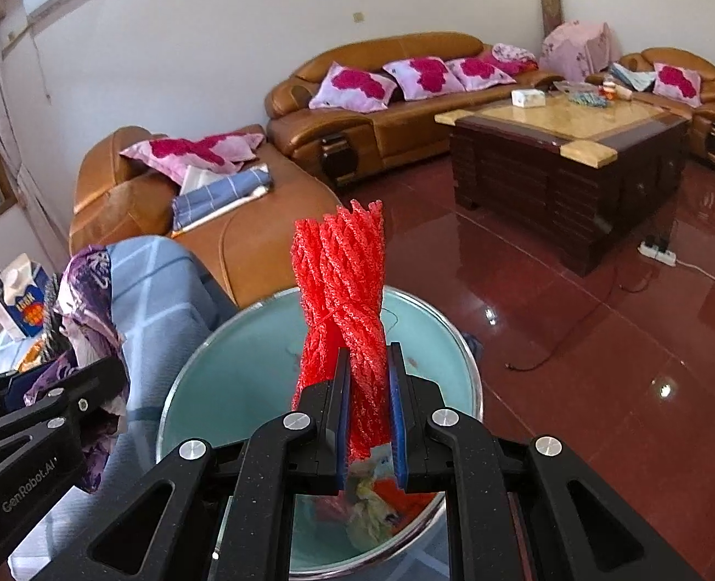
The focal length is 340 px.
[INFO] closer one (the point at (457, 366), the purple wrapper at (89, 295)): purple wrapper at (89, 295)
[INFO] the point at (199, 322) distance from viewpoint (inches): 11.1
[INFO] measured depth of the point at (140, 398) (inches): 8.1
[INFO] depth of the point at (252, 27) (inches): 74.6
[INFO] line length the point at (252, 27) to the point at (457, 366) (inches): 108.7
